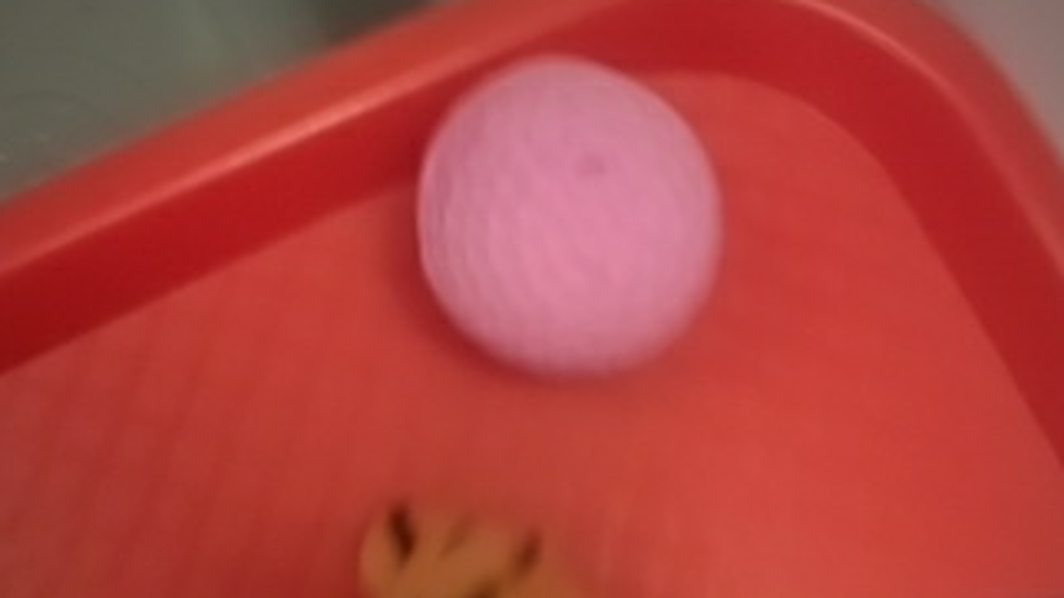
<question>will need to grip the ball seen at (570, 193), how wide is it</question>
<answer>3.7 centimeters</answer>
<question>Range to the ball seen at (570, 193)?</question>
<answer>12.7 centimeters</answer>
